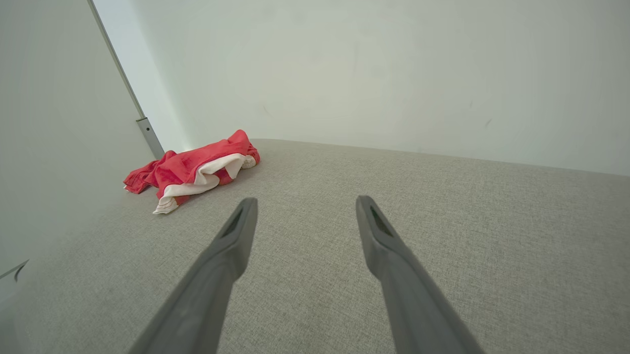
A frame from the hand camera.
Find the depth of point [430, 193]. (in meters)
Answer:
0.274
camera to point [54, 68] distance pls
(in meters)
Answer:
0.766
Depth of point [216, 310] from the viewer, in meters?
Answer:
0.066
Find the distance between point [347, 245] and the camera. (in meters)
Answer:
0.223
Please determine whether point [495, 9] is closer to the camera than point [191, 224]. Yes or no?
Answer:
no
